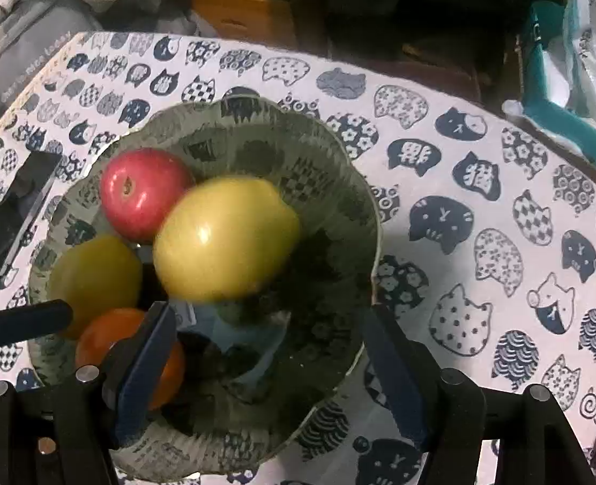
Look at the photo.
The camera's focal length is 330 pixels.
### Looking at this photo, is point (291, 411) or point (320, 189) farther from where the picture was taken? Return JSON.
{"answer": "point (320, 189)"}

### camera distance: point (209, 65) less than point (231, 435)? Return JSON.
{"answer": false}

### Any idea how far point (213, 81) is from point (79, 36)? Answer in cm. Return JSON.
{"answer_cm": 32.4}

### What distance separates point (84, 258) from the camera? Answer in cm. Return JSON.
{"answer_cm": 17.7}

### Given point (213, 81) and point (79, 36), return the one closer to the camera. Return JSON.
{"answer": "point (213, 81)"}

